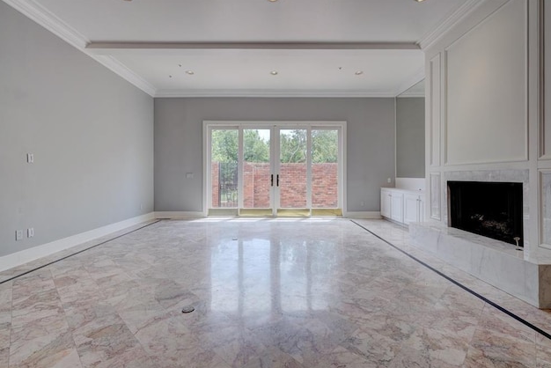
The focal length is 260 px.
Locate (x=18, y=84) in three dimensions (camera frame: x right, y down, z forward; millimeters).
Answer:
(-3181, -1233, 3165)

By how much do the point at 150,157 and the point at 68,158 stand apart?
2.75 metres

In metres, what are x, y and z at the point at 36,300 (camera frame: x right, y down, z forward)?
(-2.11, 1.03, 2.25)

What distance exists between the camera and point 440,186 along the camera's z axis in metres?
3.88

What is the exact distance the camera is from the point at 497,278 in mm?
2517

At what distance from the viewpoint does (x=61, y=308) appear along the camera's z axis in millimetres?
2125

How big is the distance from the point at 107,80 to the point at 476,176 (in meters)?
6.27

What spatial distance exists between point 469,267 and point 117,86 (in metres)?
6.57

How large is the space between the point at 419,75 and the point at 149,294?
6285 millimetres

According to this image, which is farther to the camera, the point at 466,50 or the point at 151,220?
the point at 151,220

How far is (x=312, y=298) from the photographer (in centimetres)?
230

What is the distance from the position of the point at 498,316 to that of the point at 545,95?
6.74 feet

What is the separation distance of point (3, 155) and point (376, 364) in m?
4.28

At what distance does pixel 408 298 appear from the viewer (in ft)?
7.50

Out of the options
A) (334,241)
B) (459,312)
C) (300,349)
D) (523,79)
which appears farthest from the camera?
(334,241)

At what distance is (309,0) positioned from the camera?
10.7ft

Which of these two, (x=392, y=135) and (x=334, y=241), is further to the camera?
(x=392, y=135)

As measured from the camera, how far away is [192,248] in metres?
3.92

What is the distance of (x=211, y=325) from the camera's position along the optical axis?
1.88 metres

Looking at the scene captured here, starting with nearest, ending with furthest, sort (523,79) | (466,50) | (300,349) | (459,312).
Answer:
(300,349) < (459,312) < (523,79) < (466,50)

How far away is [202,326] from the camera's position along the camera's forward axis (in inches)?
73.6

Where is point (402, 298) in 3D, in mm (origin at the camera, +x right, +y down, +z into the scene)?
(1130, 1021, 2283)

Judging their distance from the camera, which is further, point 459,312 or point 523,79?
point 523,79
